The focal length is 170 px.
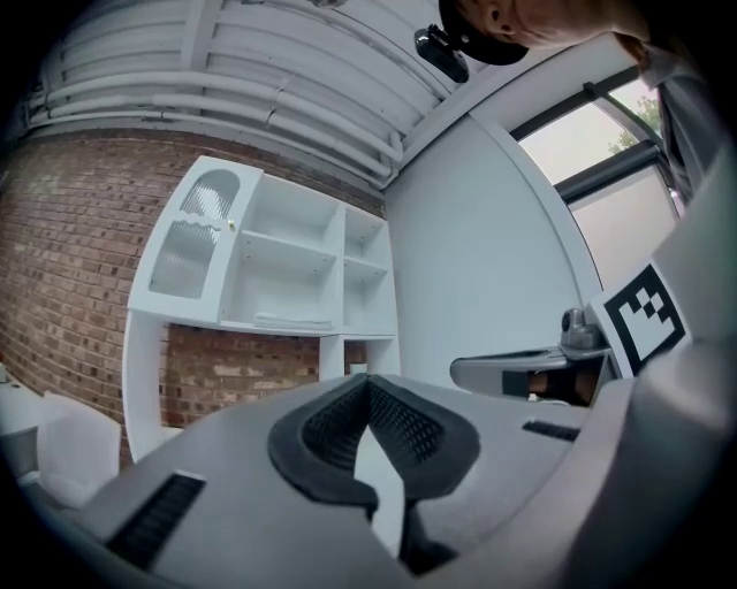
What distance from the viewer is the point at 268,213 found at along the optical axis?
0.822 m

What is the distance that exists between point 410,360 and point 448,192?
3.936 feet

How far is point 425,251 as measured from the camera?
3.809 feet

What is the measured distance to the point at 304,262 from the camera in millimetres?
765

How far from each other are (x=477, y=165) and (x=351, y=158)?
2.940 ft

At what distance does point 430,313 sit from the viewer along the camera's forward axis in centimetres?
105.7

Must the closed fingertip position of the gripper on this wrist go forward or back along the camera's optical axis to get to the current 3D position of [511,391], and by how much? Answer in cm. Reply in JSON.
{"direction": "back", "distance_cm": 2.0}

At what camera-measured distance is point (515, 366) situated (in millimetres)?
90

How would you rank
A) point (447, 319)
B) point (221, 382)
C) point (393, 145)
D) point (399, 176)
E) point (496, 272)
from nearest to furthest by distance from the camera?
1. point (221, 382)
2. point (496, 272)
3. point (447, 319)
4. point (393, 145)
5. point (399, 176)

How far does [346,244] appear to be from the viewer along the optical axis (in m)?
1.092

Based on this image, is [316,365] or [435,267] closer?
[316,365]

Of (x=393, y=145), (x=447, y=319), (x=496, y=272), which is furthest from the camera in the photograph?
(x=393, y=145)

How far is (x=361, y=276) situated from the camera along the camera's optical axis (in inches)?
37.39

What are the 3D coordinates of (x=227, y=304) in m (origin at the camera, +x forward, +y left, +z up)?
(0.533, 0.511, -0.045)

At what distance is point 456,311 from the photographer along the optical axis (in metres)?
0.914

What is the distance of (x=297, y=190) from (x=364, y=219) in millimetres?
391

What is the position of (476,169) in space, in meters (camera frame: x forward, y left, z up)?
(0.880, -0.711, 0.801)

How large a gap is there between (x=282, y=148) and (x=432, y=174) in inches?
47.16

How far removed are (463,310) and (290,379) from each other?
0.977 metres

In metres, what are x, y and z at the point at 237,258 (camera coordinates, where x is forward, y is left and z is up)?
(0.591, 0.516, 0.135)

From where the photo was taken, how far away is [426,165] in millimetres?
1243

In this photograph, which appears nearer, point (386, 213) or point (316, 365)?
point (316, 365)

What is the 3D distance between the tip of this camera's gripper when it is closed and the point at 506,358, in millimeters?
92

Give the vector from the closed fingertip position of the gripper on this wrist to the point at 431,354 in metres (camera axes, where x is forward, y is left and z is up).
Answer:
(0.884, -0.386, -0.335)

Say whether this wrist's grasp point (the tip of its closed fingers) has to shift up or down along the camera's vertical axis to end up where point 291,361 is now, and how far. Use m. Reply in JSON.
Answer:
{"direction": "down", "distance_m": 0.296}

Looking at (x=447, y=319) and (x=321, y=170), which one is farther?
(x=321, y=170)

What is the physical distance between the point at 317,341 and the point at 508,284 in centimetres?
101.8
